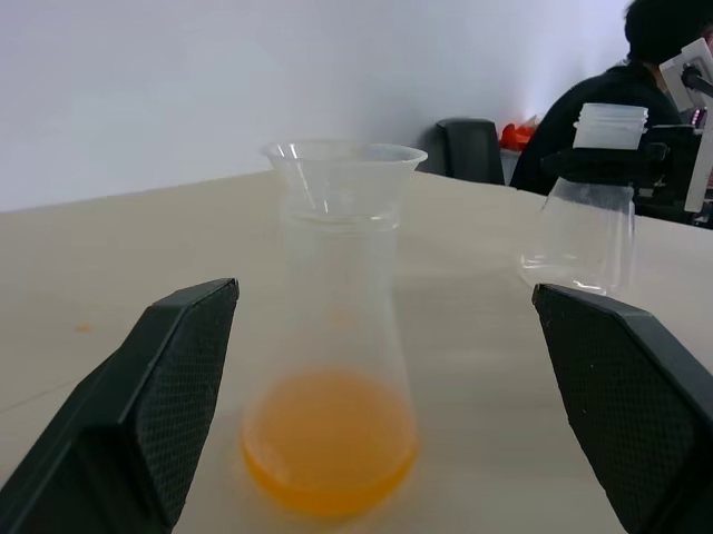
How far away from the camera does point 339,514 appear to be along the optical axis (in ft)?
0.592

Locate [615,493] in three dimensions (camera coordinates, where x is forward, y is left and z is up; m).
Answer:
(0.069, -0.041, -0.036)

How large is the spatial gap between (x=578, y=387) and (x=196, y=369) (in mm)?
69

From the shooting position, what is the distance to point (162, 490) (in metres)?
0.062

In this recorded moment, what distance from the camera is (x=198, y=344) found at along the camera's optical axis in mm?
75

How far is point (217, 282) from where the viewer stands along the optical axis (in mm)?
97

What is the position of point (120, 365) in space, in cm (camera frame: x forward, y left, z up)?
(6.1, 3.3, -1.4)

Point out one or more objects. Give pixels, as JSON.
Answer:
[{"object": "black chair", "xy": [468, 150]}, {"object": "whitish translucent bottle", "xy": [340, 289]}]

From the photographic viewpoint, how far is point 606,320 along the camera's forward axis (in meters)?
0.074

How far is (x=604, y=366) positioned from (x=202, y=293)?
0.073m

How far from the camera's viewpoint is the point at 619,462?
69 millimetres

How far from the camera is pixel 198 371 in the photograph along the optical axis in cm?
7.5

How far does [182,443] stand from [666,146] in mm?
311

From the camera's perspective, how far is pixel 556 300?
0.090 meters
